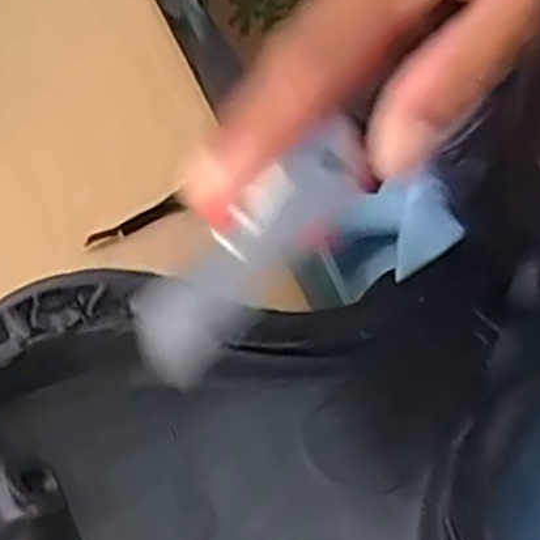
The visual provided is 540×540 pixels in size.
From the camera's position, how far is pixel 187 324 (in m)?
0.241

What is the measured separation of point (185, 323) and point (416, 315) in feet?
0.240

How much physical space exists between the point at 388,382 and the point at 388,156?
0.063 metres

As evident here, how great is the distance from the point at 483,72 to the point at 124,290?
105mm

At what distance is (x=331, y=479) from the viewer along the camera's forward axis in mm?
243

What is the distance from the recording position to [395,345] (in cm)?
26.7

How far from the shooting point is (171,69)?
0.398 metres

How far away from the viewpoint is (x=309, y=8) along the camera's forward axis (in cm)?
23.3

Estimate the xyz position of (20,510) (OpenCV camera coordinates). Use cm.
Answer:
(-5.7, 5.5, 20.2)

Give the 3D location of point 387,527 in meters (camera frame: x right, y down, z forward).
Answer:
(0.031, 0.068, 0.238)

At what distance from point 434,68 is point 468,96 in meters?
0.011

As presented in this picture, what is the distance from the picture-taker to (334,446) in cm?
24.6

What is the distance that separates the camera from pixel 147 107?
0.392m

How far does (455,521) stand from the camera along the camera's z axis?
0.230m

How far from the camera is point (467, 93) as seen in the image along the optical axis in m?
0.240

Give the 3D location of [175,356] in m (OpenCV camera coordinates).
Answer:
(-0.025, 0.023, 0.240)

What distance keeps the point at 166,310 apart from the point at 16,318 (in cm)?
3.8
